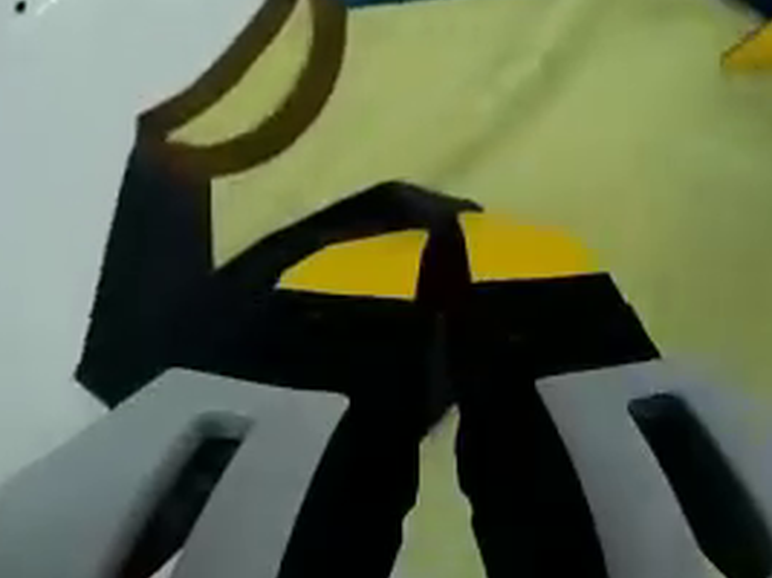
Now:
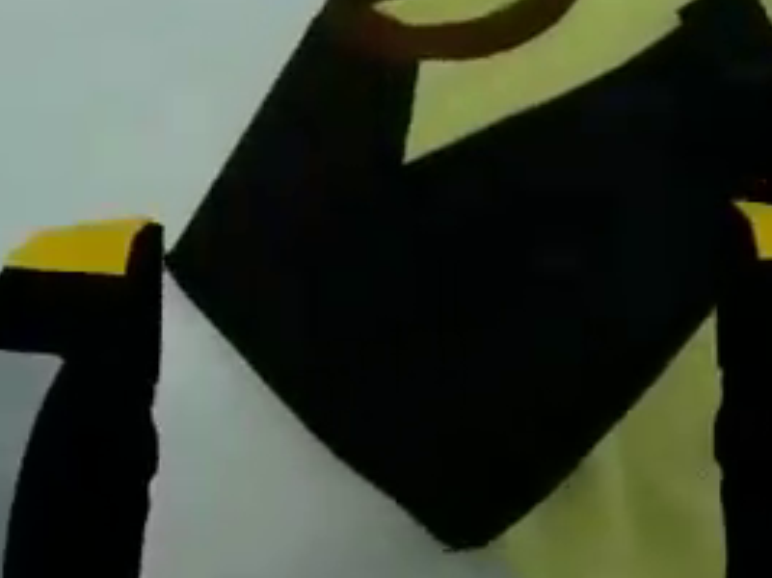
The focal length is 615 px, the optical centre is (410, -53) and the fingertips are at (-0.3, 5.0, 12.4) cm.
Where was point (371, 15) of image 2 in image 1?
[168, 146]
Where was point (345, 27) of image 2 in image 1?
[151, 160]
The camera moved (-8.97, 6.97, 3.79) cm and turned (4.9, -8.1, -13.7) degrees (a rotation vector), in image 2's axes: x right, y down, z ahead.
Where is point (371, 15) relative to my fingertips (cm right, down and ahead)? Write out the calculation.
Match in image 1: (168, 146)
Lens distortion: too large to triangulate
Depth ≈ 25.8 cm
Right of the camera = (x - centre x) · depth / focal length = (371 - 410) · 25.8 / 615 = -1.6 cm
Down from the camera = (y - centre y) · depth / focal length = (15 - (-53)) · 25.8 / 615 = 2.9 cm
From the fingertips = (right, down, depth) - fingertips = (-1.6, 2.9, 25.8) - (-0.3, 5.0, 12.4) = (-1.3, -2.1, 13.4) cm
Would the fingertips close on that exact spot? no
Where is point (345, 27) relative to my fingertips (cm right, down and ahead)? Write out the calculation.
Match in image 1: (151, 160)
Lens distortion: too large to triangulate
Depth ≈ 25.5 cm
Right of the camera = (x - centre x) · depth / focal length = (345 - 410) · 25.5 / 615 = -2.7 cm
Down from the camera = (y - centre y) · depth / focal length = (27 - (-53)) · 25.5 / 615 = 3.3 cm
From the fingertips = (right, down, depth) - fingertips = (-2.7, 3.3, 25.5) - (-0.3, 5.0, 12.4) = (-2.4, -1.7, 13.1) cm
Would the fingertips close on that exact spot? no
